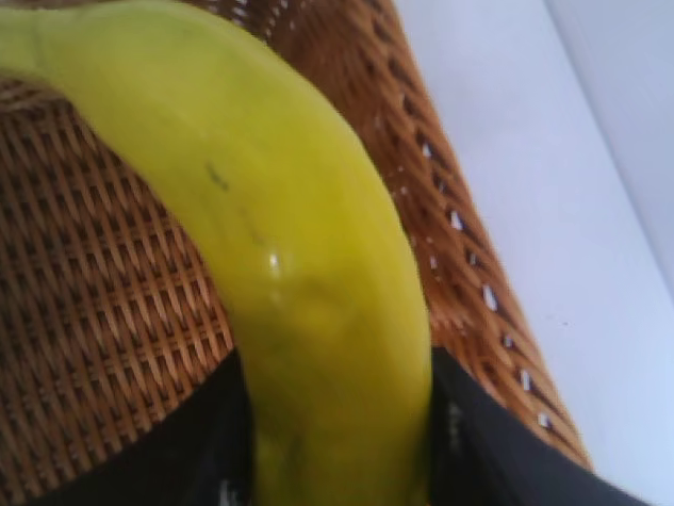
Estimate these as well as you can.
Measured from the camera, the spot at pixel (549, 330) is 0.249 m away.
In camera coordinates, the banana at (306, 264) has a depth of 0.079 m.
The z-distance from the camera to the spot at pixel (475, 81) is 0.245 m.
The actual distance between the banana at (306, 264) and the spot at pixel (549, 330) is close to 0.201 m.
